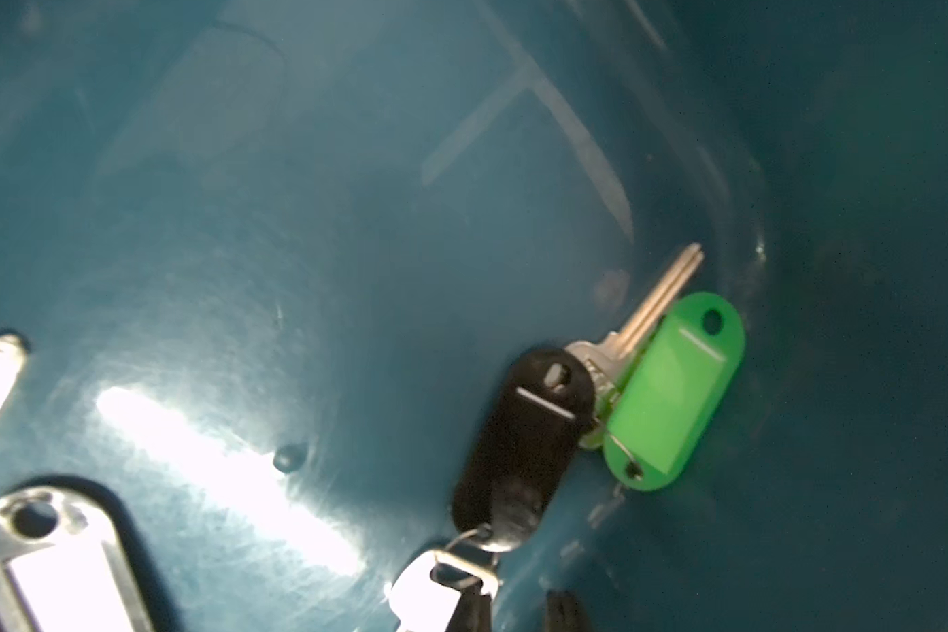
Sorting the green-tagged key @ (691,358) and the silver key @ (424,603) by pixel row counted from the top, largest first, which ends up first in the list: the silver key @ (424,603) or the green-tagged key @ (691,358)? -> the silver key
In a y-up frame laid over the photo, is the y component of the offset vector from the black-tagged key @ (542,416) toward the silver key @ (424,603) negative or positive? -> negative
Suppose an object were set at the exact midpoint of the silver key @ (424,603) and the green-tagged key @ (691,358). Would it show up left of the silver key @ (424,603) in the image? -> no
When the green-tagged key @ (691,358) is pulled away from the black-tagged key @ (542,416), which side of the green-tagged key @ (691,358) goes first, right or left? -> right
